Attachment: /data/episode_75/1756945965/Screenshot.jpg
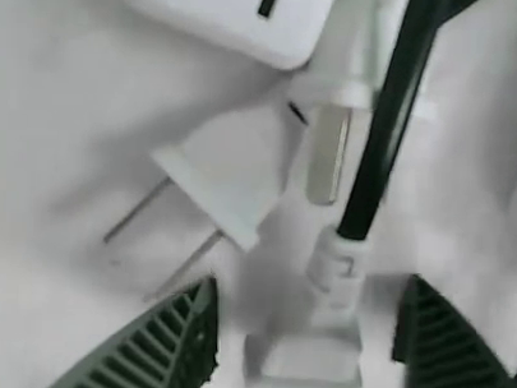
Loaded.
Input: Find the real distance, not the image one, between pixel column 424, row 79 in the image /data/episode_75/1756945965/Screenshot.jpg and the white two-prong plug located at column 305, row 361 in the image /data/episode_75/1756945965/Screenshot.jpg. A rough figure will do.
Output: 58 mm.
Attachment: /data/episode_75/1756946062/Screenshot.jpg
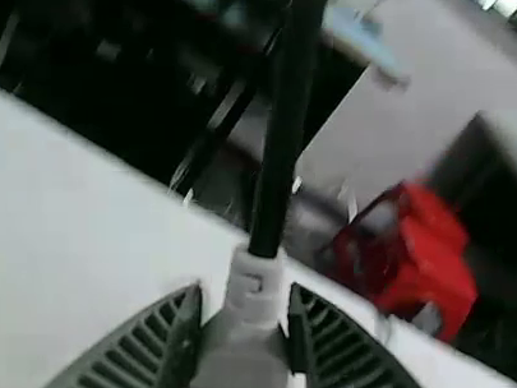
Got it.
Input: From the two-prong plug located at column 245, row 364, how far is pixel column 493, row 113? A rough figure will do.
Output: 2283 mm.
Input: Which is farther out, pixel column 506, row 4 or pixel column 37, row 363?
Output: Pixel column 506, row 4.
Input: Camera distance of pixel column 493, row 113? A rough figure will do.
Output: 2190 mm.
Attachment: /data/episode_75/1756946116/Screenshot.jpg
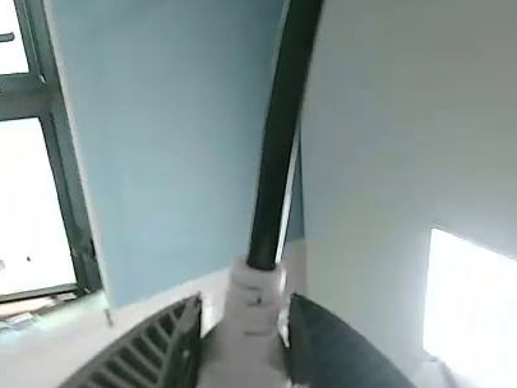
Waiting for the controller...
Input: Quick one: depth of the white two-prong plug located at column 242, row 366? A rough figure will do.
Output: 122 mm.
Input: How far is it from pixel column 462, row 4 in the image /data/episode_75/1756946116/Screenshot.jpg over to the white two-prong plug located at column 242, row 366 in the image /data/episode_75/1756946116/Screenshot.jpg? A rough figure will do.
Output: 1077 mm.
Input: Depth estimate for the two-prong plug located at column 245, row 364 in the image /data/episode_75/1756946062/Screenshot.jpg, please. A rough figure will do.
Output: 115 mm.
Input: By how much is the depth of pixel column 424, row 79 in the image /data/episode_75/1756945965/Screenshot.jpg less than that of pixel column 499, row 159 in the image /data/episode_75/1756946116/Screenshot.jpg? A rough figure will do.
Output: 964 mm.
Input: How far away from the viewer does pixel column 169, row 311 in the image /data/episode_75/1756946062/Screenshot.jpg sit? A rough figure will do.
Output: 113 mm.
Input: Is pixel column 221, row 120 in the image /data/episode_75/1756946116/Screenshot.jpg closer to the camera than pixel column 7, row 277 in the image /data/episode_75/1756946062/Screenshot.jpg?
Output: No.
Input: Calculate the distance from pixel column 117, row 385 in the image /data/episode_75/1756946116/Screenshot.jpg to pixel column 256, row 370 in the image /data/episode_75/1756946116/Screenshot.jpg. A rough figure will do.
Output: 36 mm.
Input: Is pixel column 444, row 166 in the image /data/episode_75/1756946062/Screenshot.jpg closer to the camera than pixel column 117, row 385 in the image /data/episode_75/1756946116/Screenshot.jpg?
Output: No.
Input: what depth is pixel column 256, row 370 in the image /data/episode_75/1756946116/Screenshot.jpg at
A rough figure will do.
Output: 122 mm.
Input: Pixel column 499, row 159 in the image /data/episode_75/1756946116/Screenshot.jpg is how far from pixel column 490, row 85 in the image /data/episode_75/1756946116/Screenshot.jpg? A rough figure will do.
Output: 139 mm.
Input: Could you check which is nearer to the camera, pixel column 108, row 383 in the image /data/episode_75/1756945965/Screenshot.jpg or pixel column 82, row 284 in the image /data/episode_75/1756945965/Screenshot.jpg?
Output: Pixel column 108, row 383 in the image /data/episode_75/1756945965/Screenshot.jpg.
